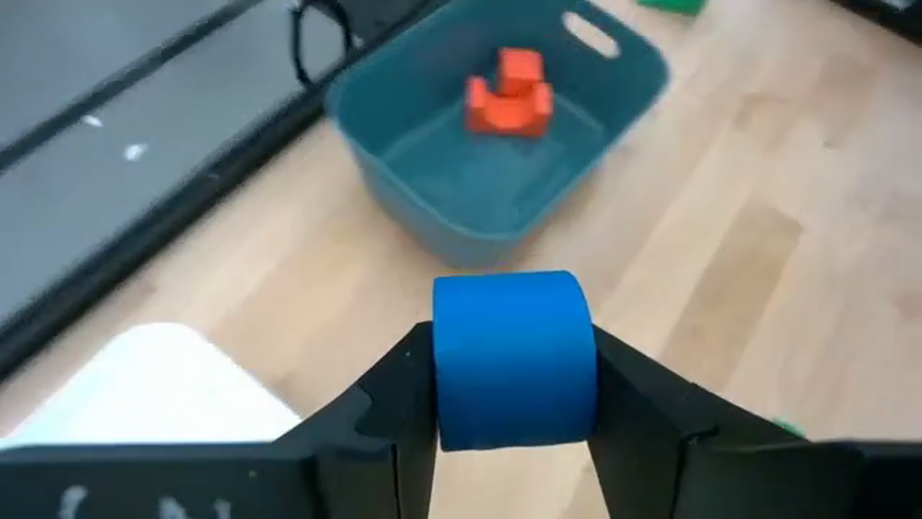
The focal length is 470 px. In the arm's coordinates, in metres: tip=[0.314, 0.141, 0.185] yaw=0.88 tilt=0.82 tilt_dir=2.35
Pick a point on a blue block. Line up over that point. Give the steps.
Blue block: pixel (515, 359)
Spot straight below the gripper: (507, 345)
Offset right in the image ≈ -0.004 m
Offset up in the image ≈ -0.010 m
Image right, in the arm's axes = (cos(yaw), sin(yaw)) = (cos(0.88), sin(0.88)) = (0.637, 0.771)
Image up, in the arm's axes = (-sin(yaw), cos(yaw)) = (-0.771, 0.637)
Move = offset right × image right + offset up × image up = -0.004 × (0.637, 0.771) + (-0.010) × (-0.771, 0.637) = (0.005, -0.009) m
Goal = tip + move = (0.314, 0.141) + (0.005, -0.009) = (0.319, 0.132) m
Distance to move = √(0.005² + (-0.009)²) = 0.010 m
Lined up to begin with (within 0.02 m)? 0.010 < 0.02, so yes
